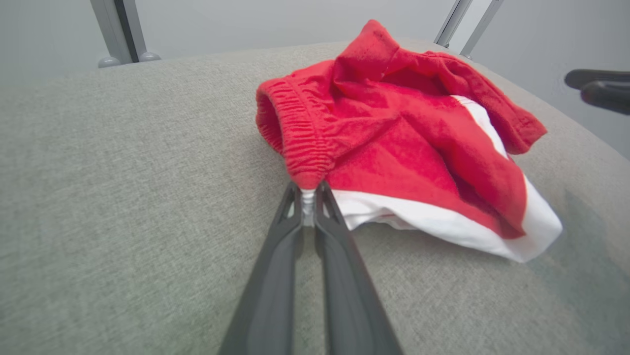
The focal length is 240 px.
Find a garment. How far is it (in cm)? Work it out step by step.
Position in the image: (386, 121)
Endpoints: (300, 69), (548, 245)
Size in pixels = √((548 − 300)² + (245 − 69)²) = 304 px
Real size ≈ 15.9 cm
Distance = focal length × real size / size in pixels = 240 × 15.9 / 304 = 12.6 cm
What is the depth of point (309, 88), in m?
0.122
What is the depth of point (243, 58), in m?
0.265
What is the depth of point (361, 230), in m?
0.135
